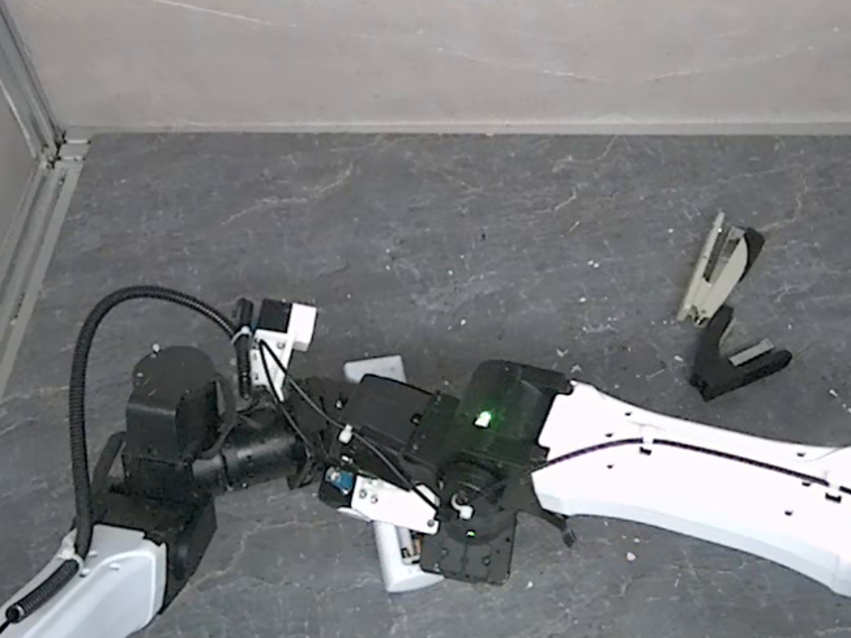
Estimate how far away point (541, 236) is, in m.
1.124
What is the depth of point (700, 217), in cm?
114.4
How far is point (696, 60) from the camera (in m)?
1.184
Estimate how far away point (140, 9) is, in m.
1.117
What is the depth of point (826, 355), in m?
1.019
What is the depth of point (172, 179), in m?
1.181
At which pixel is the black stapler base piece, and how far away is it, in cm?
(714, 373), 98.7 cm
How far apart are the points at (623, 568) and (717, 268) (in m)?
0.352
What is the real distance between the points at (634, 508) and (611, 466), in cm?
3.2
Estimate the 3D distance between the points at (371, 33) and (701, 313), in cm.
50.7
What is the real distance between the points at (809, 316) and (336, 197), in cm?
57.1
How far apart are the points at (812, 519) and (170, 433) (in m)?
0.411
